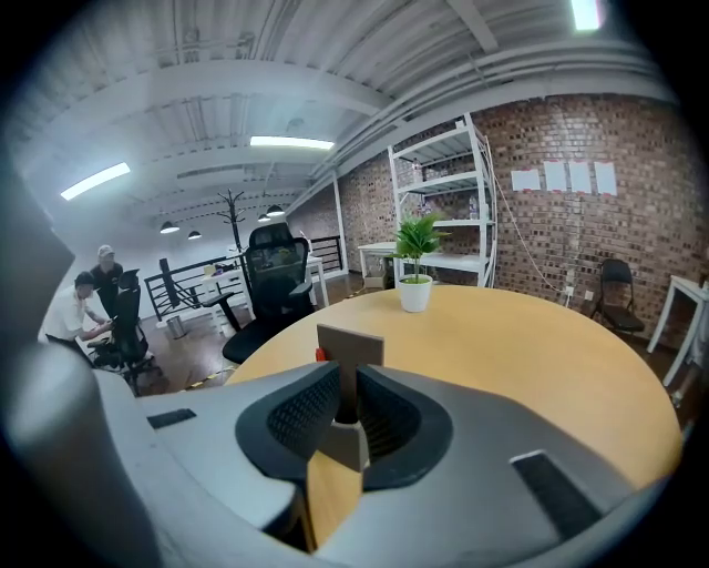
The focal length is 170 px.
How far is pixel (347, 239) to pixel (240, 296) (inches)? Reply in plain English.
The 3D distance between pixel (347, 239) and pixel (240, 296) comes to 104.7 in.
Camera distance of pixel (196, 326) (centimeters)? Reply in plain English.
Pixel (196, 326) lies at roughly 217.3 cm from the camera.
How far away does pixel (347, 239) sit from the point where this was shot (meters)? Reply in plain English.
From the lens, pixel (347, 239) is about 3.891 m away.
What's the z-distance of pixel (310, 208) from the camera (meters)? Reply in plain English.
Seen from the camera, pixel (310, 208) lies at a depth of 4.930 m.
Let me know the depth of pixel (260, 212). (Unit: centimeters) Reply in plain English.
The depth of pixel (260, 212) is 487.0 cm.
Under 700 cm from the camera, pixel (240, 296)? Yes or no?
Yes
